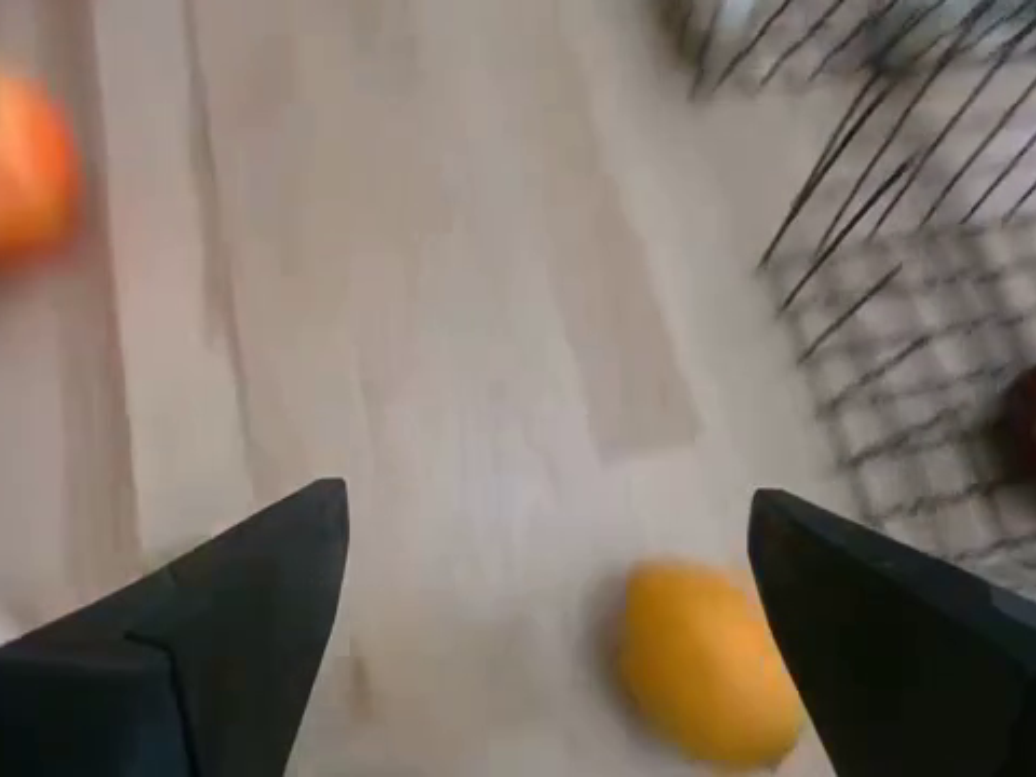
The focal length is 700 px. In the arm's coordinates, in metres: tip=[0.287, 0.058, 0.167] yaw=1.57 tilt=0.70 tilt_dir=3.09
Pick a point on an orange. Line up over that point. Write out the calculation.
Orange: at (704, 661)
Going straight down, the gripper lands at: (499, 591)
Gap right in the image ≈ 0.066 m
Gap up in the image ≈ -0.025 m
Image right, in the arm's axes = (cos(yaw), sin(yaw)) = (cos(1.57), sin(1.57)) = (0.001, 1.000)
Image up, in the arm's axes = (-sin(yaw), cos(yaw)) = (-1.000, 0.001)
Move = gap right × image right + gap up × image up = 0.066 × (0.001, 1.000) + (-0.025) × (-1.000, 0.001) = (0.025, 0.066) m
Goal = tip + move = (0.287, 0.058) + (0.025, 0.066) = (0.312, 0.124) m
Distance to move = √(0.025² + 0.066²) = 0.071 m
Lined up to begin with (within 0.02 m)? 0.071 ≥ 0.02, so no
